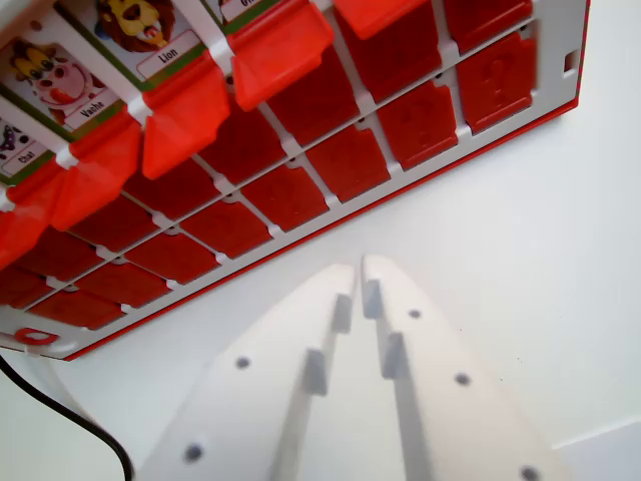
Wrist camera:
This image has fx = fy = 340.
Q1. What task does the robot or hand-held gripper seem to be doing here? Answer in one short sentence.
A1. It seems to be handling the flip-up tiles of a red and white picture board game.

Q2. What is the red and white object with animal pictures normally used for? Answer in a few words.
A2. Playing a guessing game

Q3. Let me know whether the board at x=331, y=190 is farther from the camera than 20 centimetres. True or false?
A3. False.

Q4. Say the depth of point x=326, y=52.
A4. 11 centimetres.

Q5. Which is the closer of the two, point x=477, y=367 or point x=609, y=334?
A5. Point x=477, y=367.

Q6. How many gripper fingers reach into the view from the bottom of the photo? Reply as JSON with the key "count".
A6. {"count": 2}

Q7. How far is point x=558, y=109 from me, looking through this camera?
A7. 15 centimetres.

